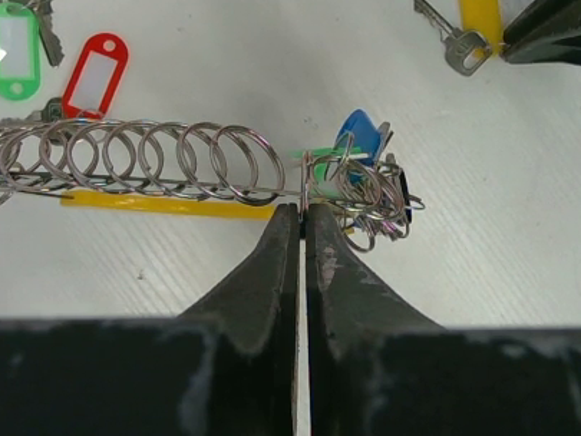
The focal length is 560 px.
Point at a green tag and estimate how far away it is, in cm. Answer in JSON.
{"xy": [13, 46], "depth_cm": 27.9}
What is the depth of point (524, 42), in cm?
28.4
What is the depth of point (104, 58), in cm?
28.6
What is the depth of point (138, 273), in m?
0.282
